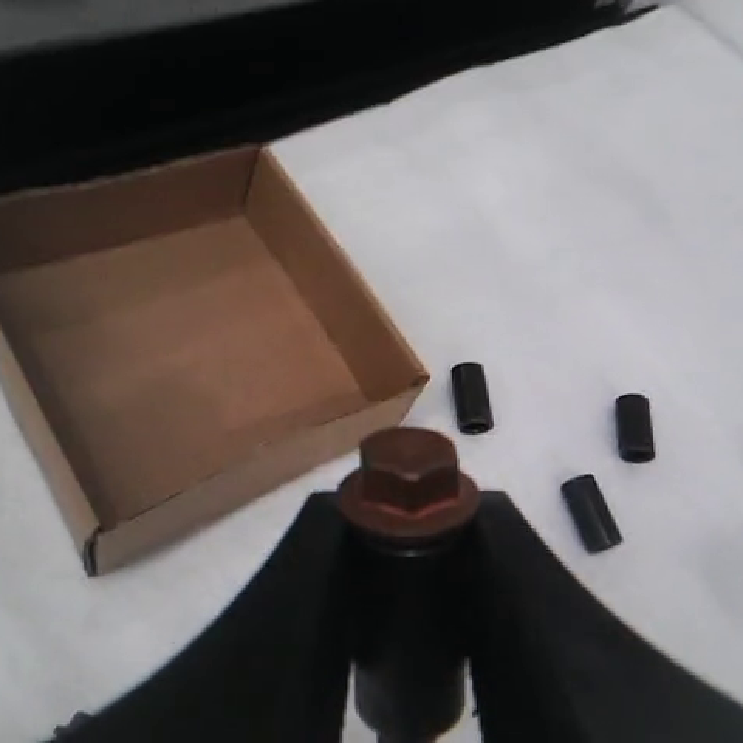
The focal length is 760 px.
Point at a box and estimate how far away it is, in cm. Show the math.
Location: (369, 318)
Edges: (118, 180), (265, 491)
Apparent size = sqrt((265 - 118)^2 + (491 - 180)^2) = 344 px
True size: about 17.1 cm
Depth = focal length * true size / apparent size = 760 * 17.1 / 344 = 37.8 cm
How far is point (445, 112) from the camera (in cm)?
57.6
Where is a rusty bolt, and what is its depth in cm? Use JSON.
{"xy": [406, 472], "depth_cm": 10.3}
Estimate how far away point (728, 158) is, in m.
0.660
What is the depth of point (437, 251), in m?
0.486
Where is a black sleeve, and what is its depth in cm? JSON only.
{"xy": [592, 514], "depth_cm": 38.0}
